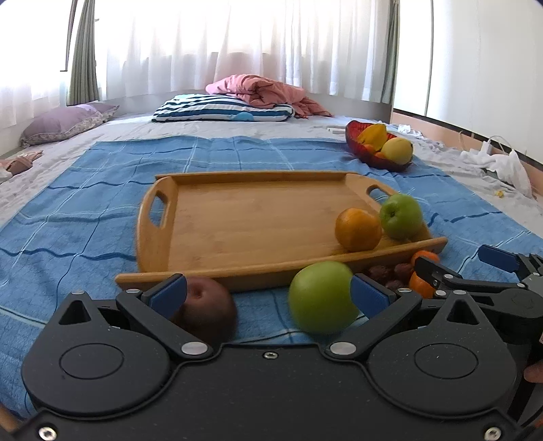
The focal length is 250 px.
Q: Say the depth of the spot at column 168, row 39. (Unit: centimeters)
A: In this image, the depth of the spot at column 168, row 39 is roughly 129.6 centimeters.
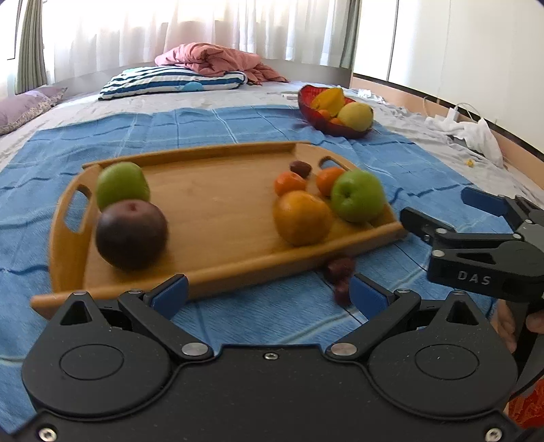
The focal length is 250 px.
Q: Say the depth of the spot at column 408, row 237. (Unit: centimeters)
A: In this image, the depth of the spot at column 408, row 237 is roughly 26.8 centimeters.
